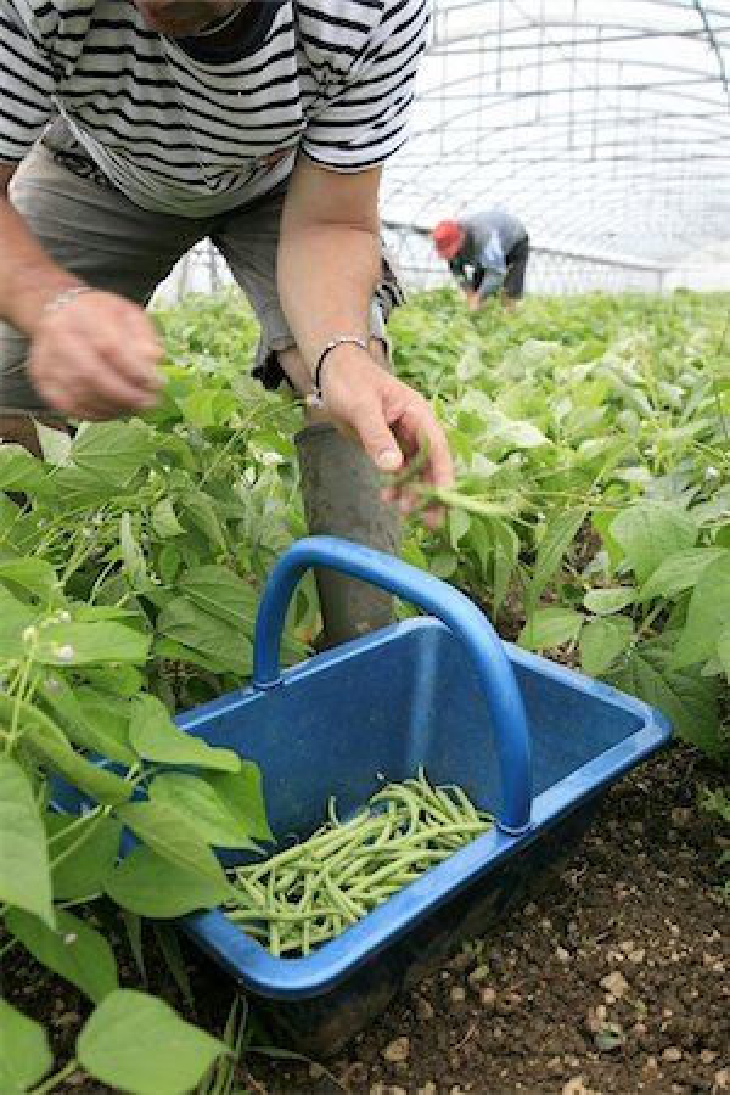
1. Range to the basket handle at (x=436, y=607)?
116.1 cm.
